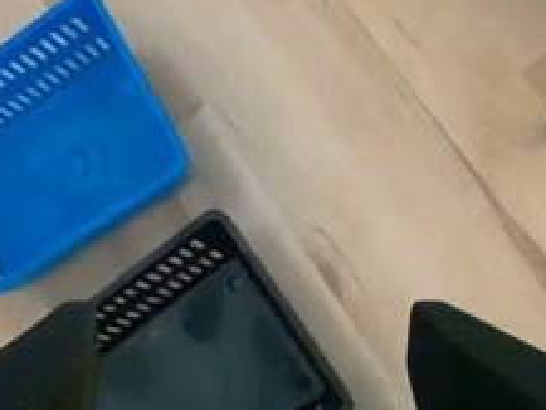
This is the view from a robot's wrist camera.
Tell me which of point (449, 371) and point (295, 272) sits nearer to the lens.
a) point (295, 272)
b) point (449, 371)
Answer:
b
Looking at this photo, what's the depth of point (222, 164)?
a) 31.5 inches
b) 17.6 inches
c) 56.4 inches
d) 9.8 inches
Answer:
b
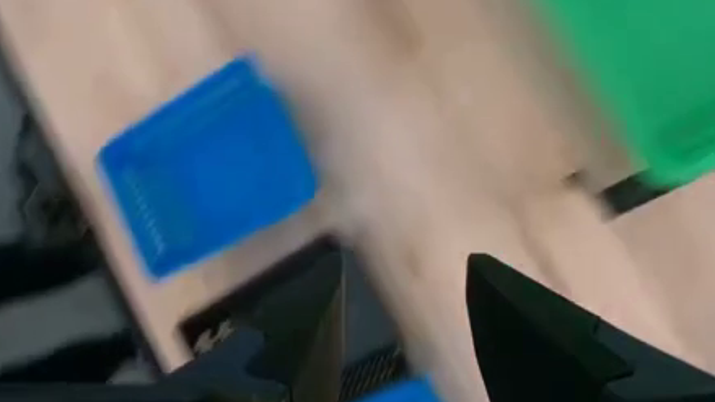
Tell me which of point (119, 231) and point (525, 28) sits nearer to the lens.
a) point (119, 231)
b) point (525, 28)
Answer:
b
Looking at this photo, what's the depth of point (59, 72)?
a) 19.4 inches
b) 13.5 inches
Answer:
a
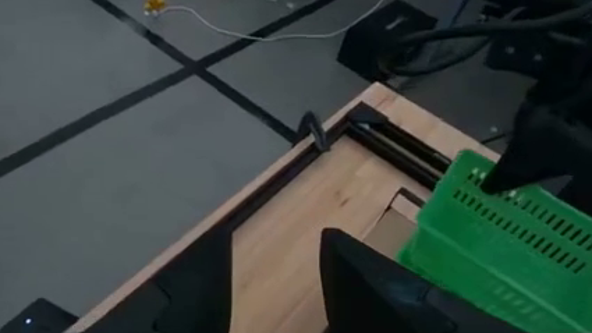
Tell me which of point (429, 3) and point (530, 220) sits nearer to the lens.
a) point (530, 220)
b) point (429, 3)
Answer:
a
Looking at this photo, what's the depth of point (208, 258)?
a) 3.3 inches
b) 7.3 inches
c) 15.9 inches
Answer:
a
